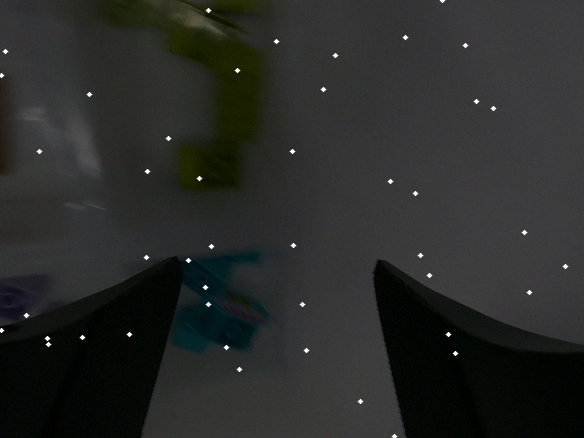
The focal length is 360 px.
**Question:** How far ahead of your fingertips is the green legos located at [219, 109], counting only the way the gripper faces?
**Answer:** 12.8 cm

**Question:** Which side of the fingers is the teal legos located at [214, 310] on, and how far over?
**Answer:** left 5.8 cm

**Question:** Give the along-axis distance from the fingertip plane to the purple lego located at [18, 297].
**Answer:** 4.0 cm

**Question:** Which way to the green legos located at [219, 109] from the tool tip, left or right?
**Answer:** left

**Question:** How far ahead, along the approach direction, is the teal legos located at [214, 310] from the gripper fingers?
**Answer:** 5.0 cm

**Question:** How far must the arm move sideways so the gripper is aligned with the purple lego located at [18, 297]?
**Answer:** left 19.9 cm

